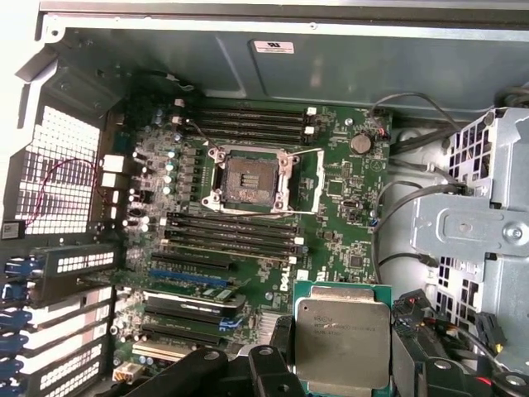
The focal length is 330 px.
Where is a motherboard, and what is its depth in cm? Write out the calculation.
Pixel: (252, 194)
Endpoints: (123, 229), (369, 250)
Apparent span = sqrt((369 - 123)**2 + (250 - 229)**2) = 247 px
Physical span ~ 28.3 cm
Distance from the camera = focal length * physical span / apparent span = 330 * 28.3 / 247 = 37.8 cm
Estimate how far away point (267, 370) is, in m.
0.10
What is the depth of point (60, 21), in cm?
24.4
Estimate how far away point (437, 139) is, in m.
0.35
